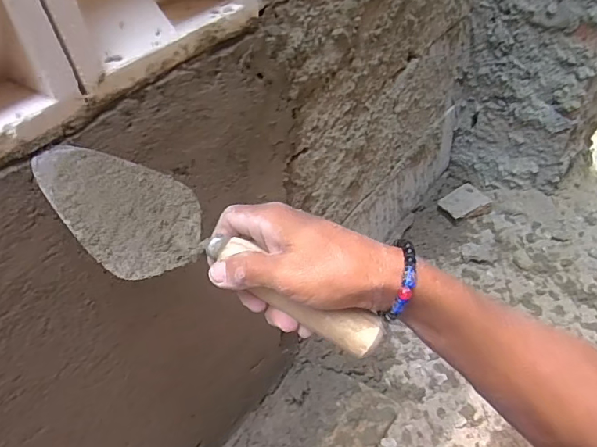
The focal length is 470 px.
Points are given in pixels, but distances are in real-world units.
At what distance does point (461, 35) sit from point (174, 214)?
0.767m

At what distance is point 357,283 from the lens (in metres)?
0.286

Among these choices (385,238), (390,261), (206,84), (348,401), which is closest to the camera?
(390,261)

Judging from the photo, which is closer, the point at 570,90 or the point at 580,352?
the point at 580,352

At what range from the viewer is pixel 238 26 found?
1.482ft

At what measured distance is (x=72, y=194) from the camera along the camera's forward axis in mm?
348

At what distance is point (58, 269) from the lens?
39.8 cm

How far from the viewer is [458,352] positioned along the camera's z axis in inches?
12.31

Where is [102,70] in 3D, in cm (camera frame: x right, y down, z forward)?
(-15.2, -11.9, 36.4)

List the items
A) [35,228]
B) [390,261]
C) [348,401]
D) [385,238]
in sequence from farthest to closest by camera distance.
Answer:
[385,238]
[348,401]
[35,228]
[390,261]

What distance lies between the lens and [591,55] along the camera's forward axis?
809 mm

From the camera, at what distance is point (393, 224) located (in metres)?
1.024

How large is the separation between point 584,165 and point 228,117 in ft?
3.206

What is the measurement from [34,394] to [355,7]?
56.3 cm

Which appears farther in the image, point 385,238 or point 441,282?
point 385,238

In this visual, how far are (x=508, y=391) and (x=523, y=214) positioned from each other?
83.9cm

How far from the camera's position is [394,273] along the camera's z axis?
29.0 cm

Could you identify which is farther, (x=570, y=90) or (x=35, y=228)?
(x=570, y=90)

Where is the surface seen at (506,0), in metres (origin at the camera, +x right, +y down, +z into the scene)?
(0.377, -0.405, 0.846)

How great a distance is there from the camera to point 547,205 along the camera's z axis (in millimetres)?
1037

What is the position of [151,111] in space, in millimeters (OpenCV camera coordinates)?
(-129, -99, 411)

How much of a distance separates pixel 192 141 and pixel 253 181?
116mm

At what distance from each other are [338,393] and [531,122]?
0.663 meters
